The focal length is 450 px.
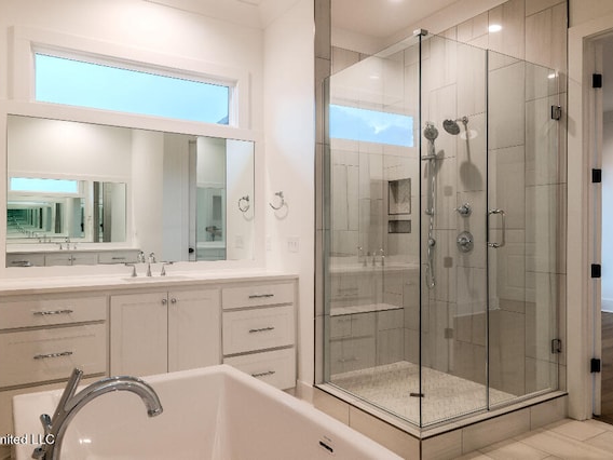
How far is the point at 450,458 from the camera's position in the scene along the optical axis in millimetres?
2351

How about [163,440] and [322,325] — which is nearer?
[163,440]

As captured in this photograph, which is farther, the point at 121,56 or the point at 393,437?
the point at 121,56

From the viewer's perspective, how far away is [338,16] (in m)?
3.43

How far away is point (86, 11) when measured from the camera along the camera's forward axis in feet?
10.5

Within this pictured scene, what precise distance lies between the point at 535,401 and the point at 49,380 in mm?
2860

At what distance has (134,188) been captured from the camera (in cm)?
336

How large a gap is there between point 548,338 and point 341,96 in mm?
2118

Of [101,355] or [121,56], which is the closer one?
[101,355]

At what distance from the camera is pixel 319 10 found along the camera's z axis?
3.25 metres

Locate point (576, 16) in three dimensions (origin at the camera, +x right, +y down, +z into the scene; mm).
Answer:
(1682, -1326, 2837)

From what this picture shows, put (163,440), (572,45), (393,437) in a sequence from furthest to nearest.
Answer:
(572,45)
(393,437)
(163,440)

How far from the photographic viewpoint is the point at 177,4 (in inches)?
138

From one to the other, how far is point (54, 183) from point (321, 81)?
1986 millimetres

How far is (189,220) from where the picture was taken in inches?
142

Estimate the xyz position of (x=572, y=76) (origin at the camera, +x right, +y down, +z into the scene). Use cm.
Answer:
(169, -98, 289)

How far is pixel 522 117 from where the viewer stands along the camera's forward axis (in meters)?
3.01

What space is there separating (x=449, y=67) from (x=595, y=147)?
3.43 feet

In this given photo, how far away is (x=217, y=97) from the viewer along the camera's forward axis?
149 inches

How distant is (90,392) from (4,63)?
272 cm

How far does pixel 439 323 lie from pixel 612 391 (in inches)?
59.5

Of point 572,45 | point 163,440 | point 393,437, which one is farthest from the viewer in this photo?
point 572,45

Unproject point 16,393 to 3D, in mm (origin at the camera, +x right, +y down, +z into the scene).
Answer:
(-1560, 880, 2419)
